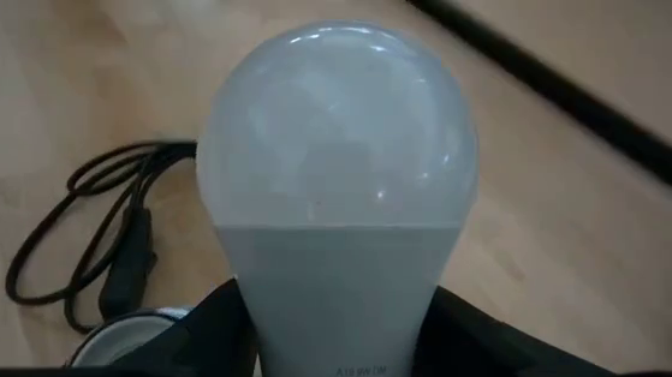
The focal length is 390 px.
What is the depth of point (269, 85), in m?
0.065
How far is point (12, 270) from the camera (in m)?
0.198
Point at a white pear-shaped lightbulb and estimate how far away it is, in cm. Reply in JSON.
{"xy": [337, 205], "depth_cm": 6.3}
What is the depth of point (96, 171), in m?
0.244
